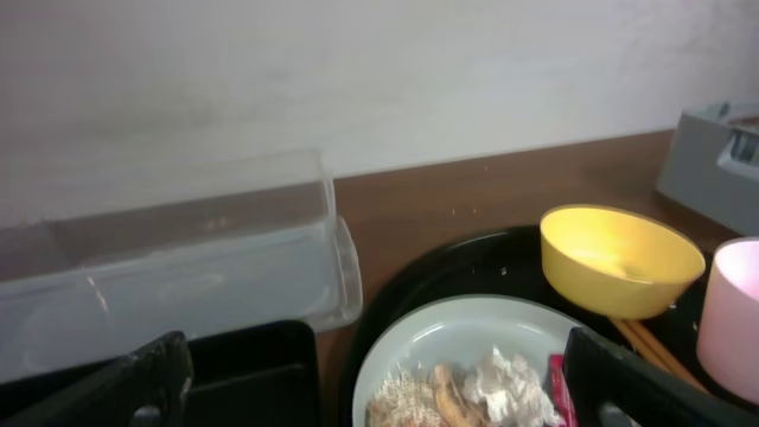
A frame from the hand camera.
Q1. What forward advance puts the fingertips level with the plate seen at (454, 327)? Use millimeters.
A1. about 175 millimeters

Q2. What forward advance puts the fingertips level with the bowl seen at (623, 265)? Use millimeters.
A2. about 229 millimeters

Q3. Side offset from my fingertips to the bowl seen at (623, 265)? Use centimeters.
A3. right: 22.6 centimeters

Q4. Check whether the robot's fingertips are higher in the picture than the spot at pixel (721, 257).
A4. nope

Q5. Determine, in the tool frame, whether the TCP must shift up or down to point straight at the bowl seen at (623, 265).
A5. down

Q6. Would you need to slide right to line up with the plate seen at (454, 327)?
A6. yep

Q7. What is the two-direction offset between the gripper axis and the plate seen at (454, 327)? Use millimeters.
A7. right: 62 millimeters, down: 153 millimeters

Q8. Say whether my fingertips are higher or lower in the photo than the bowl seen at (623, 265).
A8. lower

